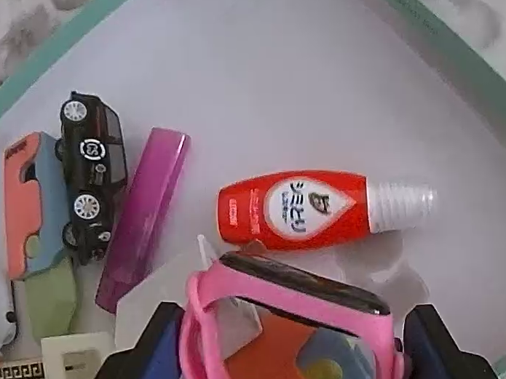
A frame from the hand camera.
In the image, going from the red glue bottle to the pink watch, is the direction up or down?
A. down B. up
A
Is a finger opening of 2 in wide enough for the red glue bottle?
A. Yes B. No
A
